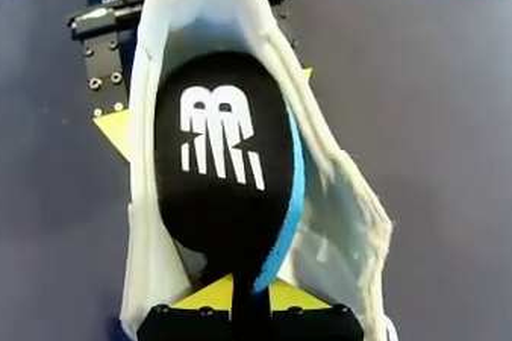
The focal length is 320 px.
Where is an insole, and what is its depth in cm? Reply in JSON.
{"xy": [229, 173], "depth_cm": 11.0}
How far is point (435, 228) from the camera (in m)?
0.211
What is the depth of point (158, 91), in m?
0.120
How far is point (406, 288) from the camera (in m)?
0.197
